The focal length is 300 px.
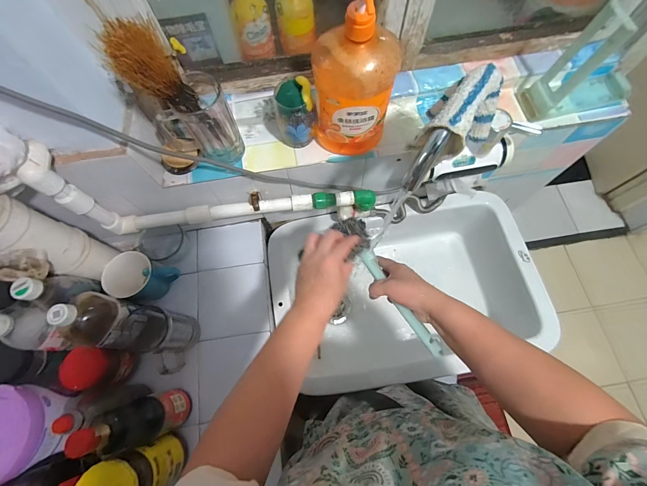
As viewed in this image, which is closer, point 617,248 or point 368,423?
point 368,423

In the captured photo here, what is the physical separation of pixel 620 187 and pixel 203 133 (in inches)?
73.56

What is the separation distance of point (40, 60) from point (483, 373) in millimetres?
615

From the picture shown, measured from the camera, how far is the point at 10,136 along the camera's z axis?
0.374m

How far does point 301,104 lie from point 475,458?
0.486m

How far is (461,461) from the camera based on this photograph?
0.258 metres

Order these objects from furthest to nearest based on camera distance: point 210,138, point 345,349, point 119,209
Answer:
point 345,349 > point 119,209 > point 210,138

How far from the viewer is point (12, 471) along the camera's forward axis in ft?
1.317

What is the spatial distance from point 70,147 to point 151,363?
0.420 metres

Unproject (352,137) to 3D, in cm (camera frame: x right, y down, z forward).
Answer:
(4.8, -17.8, 50.5)

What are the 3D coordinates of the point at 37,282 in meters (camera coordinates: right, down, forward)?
(-0.427, 0.058, 0.449)

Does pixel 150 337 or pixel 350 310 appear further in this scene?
pixel 350 310

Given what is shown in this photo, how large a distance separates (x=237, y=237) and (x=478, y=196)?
1.961 feet

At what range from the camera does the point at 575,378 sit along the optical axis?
0.309 m

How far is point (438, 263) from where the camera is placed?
37.05 inches

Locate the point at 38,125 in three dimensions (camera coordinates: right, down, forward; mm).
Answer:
(-380, -157, 401)

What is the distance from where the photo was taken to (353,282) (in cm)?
84.6

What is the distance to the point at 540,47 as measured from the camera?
0.585 metres

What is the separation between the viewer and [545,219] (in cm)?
159.5

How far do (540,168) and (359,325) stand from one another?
1.934 ft

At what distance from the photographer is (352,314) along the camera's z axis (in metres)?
0.840

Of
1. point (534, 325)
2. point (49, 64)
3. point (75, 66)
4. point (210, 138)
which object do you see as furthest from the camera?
point (534, 325)

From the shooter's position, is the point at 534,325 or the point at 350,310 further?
the point at 350,310
